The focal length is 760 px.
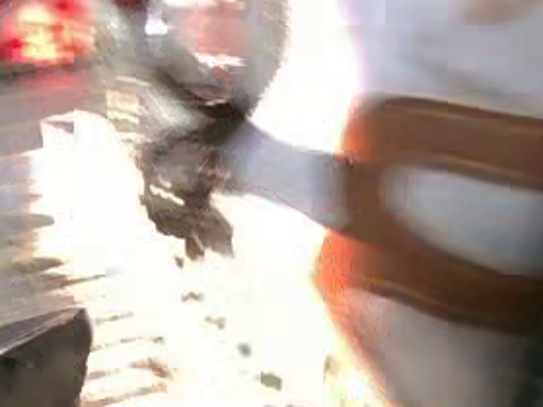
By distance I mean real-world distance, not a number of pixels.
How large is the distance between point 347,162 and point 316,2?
2.4 centimetres

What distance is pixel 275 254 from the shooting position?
0.131m

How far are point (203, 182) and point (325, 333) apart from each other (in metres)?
0.042

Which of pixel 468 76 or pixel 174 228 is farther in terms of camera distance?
pixel 174 228

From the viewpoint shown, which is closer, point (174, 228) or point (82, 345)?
point (82, 345)

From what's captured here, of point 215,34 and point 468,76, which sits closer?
point 468,76

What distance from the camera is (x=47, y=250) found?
33.7 centimetres

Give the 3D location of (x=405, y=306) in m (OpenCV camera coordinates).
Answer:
(0.021, 0.016, 0.117)

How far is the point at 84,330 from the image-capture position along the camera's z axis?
0.333 ft

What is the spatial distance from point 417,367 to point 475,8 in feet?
0.182

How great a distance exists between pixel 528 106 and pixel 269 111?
42 millimetres

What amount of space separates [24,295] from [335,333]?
220mm

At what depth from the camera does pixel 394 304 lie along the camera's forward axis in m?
0.118

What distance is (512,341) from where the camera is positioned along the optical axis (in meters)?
0.113

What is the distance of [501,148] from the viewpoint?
10.2cm

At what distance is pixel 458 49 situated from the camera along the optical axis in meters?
0.103

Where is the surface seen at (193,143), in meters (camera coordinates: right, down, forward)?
(-0.016, -0.012, 0.157)

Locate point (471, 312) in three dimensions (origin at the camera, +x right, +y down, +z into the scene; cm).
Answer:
(3.0, 1.7, 11.3)

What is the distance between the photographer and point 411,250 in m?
0.113

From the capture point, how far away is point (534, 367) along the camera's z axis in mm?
114
